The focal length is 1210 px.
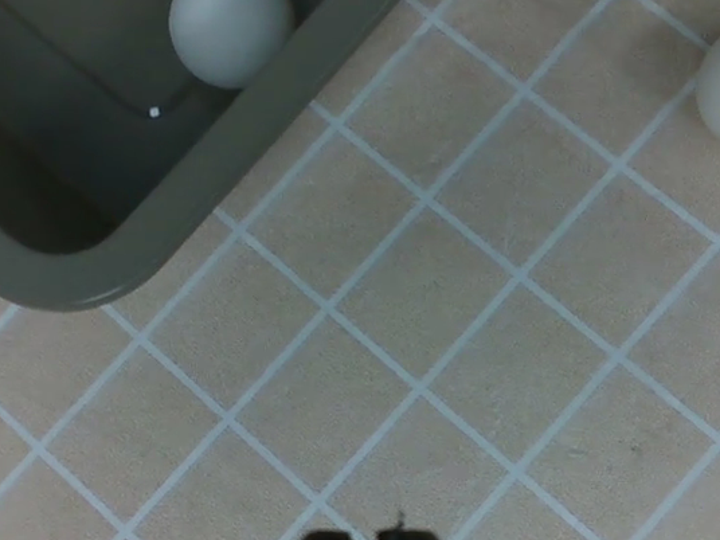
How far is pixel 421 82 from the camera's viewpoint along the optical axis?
401 millimetres

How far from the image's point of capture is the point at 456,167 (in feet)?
1.290

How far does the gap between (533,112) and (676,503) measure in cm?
13.1

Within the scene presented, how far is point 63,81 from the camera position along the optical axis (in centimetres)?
41.2

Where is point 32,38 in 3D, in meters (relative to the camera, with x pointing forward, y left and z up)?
(0.417, 0.112, 0.079)

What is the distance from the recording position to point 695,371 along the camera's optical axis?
14.57 inches

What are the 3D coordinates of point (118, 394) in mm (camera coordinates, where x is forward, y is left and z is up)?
(388, 78, -40)

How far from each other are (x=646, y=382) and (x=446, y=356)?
0.202ft

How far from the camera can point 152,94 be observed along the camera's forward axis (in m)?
0.408

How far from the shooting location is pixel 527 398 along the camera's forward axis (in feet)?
1.226

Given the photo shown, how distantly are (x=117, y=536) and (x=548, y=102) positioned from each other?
0.195 meters

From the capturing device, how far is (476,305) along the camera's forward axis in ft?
1.254

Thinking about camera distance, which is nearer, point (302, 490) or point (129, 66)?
point (302, 490)

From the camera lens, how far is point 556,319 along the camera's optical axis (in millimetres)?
378

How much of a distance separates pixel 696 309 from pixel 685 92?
0.071 metres

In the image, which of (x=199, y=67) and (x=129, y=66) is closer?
(x=199, y=67)

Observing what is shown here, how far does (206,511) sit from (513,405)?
10.1 centimetres

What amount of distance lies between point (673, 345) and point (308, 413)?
11.5cm

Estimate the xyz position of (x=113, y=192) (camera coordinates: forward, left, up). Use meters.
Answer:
(0.401, 0.081, 0.025)

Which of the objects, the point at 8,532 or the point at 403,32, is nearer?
the point at 8,532

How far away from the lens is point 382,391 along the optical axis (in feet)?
1.243
